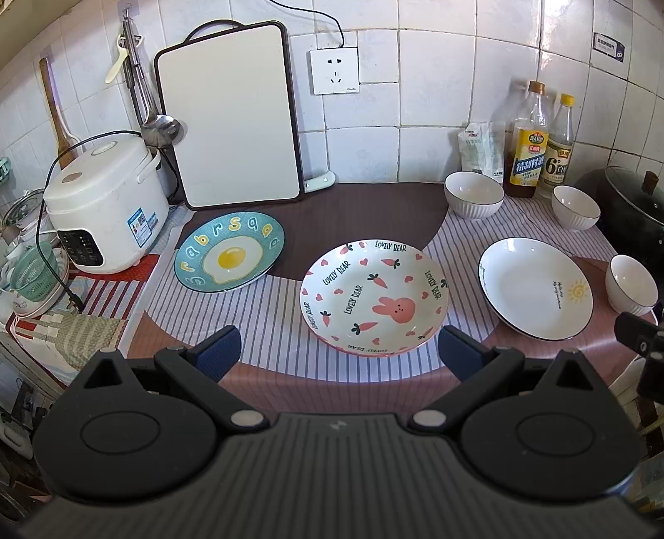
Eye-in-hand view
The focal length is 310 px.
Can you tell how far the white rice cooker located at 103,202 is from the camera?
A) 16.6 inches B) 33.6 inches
A
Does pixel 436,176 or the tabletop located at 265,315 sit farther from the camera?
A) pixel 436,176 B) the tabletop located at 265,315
A
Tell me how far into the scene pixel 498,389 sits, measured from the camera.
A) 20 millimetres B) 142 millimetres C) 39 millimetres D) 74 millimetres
D
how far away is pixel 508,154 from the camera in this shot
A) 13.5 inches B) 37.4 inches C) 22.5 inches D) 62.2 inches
C
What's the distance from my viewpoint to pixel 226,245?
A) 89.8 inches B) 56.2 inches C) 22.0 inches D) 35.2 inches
C
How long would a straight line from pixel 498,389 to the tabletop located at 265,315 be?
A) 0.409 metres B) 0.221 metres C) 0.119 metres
A
